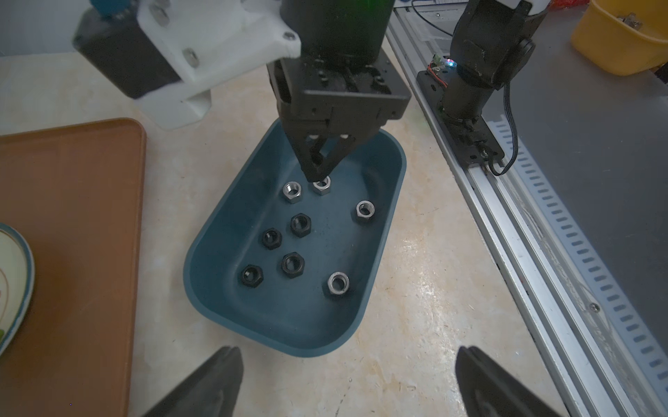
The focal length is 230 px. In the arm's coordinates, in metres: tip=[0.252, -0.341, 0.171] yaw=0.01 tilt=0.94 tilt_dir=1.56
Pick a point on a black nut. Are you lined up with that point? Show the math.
Black nut: at (293, 261)
Where the gripper would land, going straight down: (338, 351)
Error right in the picture ≈ -0.051 m
Error up in the picture ≈ 0.085 m
Picture right, in the arm's axes = (cos(yaw), sin(yaw)) = (cos(0.01), sin(0.01)) = (1.000, 0.010)
Picture up, in the arm's axes = (-sin(yaw), cos(yaw)) = (-0.010, 1.000)
Move = error right × picture right + error up × picture up = -0.051 × (1.000, 0.010) + 0.085 × (-0.010, 1.000) = (-0.052, 0.084) m
Goal = tip + move = (0.252, -0.341) + (-0.052, 0.084) = (0.200, -0.257) m
Length of the move = √((-0.052)² + 0.084²) = 0.099 m
Lined up (within 0.02 m)? 0.099 ≥ 0.02, so no
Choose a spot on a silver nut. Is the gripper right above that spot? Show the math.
Silver nut: at (291, 188)
Where the gripper would land, going straight down: (338, 351)
Error right in the picture ≈ -0.062 m
Error up in the picture ≈ 0.177 m
Picture right, in the arm's axes = (cos(yaw), sin(yaw)) = (cos(0.01), sin(0.01)) = (1.000, 0.010)
Picture up, in the arm's axes = (-sin(yaw), cos(yaw)) = (-0.010, 1.000)
Move = error right × picture right + error up × picture up = -0.062 × (1.000, 0.010) + 0.177 × (-0.010, 1.000) = (-0.064, 0.176) m
Goal = tip + move = (0.252, -0.341) + (-0.064, 0.176) = (0.188, -0.165) m
Length of the move = √((-0.064)² + 0.176²) = 0.187 m
Lined up (within 0.02 m)? 0.187 ≥ 0.02, so no
